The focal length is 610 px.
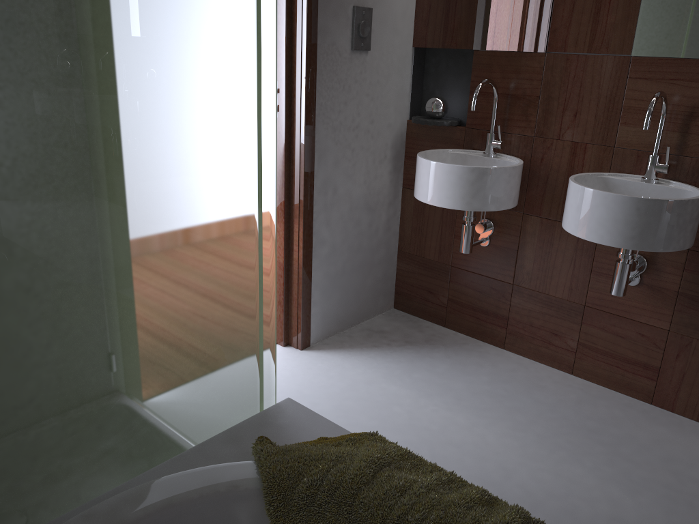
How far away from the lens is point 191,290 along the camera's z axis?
1.18m

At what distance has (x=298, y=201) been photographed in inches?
96.0

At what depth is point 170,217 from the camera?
110 centimetres

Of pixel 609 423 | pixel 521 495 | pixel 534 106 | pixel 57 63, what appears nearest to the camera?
pixel 57 63

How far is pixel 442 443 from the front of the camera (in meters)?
2.06

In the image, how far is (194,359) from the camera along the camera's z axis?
1231 millimetres

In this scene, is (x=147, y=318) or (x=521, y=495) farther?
(x=521, y=495)

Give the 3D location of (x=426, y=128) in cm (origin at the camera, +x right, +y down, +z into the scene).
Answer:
(35, -61, 275)

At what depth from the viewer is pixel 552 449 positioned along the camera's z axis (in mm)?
2056

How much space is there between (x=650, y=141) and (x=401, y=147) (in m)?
1.08

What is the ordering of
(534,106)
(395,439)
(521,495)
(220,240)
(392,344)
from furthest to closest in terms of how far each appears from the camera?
(392,344)
(534,106)
(395,439)
(521,495)
(220,240)

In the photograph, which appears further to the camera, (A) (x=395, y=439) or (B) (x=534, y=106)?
(B) (x=534, y=106)

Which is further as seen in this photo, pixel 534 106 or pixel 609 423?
pixel 534 106

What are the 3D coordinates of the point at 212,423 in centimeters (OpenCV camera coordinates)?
(-30, 35, 132)

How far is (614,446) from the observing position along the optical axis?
2085 mm

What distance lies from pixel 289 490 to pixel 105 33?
2.71ft

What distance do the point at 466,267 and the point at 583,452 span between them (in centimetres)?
99

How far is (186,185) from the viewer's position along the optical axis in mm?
1113

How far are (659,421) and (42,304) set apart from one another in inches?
84.4

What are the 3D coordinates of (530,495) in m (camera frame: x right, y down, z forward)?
(0.55, 0.71, 1.84)

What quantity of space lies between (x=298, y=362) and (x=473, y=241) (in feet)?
2.93

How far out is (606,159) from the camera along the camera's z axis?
7.40ft

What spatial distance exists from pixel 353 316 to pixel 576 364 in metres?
1.01
